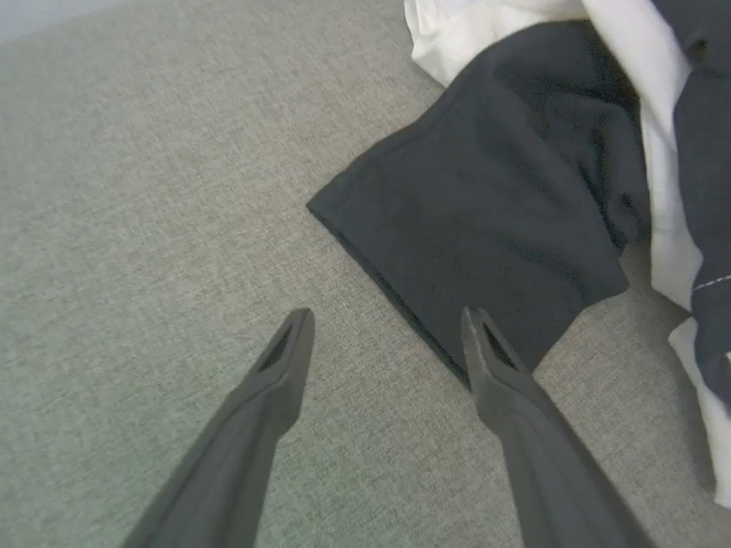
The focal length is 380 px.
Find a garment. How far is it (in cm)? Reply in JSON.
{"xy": [483, 211], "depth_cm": 15.4}
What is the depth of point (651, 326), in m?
0.153
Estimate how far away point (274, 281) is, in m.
0.139
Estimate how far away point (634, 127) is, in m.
0.147
